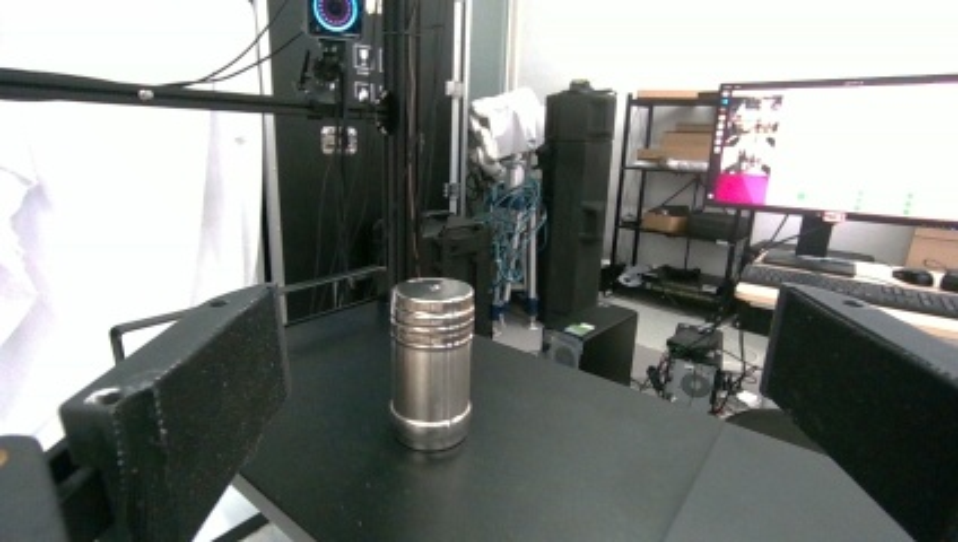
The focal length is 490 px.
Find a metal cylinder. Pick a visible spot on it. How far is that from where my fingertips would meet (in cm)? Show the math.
Where the fingertips would meet: at (517, 298), depth ≈ 11.2 cm
Metal cylinder: at (434, 310), depth ≈ 22.5 cm
Ahead = object depth - fingertip depth = 22.5 - 11.2 = 11.3 cm
Right of the fingertips ≈ -2.9 cm
Down from the fingertips ≈ 1.2 cm
Distance = √(ahead² + right² + down²) = √(11.3² + (-2.9)² + 1.2²) = 11.7 cm
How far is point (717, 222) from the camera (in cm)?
272.6
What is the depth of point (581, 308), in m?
2.53
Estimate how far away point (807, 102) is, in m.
1.30
